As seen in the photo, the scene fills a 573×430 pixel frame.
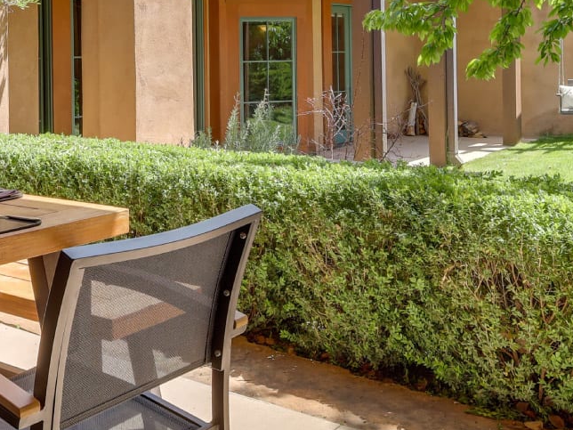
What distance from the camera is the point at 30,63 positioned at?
6147 mm

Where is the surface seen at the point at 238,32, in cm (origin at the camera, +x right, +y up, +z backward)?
(-59, 224, -1110)

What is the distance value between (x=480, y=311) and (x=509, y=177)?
734mm

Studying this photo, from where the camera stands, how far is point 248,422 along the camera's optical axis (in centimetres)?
296

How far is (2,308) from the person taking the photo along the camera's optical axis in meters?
2.83

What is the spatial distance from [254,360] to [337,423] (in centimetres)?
70

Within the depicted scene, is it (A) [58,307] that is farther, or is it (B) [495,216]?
(B) [495,216]

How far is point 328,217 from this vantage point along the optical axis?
3314mm

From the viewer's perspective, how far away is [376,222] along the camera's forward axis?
319 cm

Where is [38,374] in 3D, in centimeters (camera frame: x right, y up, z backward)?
(-42, -27, -152)

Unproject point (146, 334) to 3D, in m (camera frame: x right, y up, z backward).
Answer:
(-0.26, -0.22, -1.67)

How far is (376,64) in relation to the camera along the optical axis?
365 inches

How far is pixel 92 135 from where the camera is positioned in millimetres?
7540

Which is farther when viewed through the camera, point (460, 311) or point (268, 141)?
point (268, 141)

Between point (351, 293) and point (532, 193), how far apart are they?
2.33 ft

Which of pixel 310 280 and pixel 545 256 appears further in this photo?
pixel 310 280

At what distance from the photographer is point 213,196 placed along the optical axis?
12.0 ft

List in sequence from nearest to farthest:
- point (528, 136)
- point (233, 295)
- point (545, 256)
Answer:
point (233, 295), point (545, 256), point (528, 136)

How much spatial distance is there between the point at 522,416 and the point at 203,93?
8.69m

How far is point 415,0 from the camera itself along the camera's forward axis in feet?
48.4

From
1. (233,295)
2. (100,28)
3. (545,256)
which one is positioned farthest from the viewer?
(100,28)

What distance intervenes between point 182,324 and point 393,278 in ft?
5.01

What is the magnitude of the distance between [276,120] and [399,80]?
3901 mm
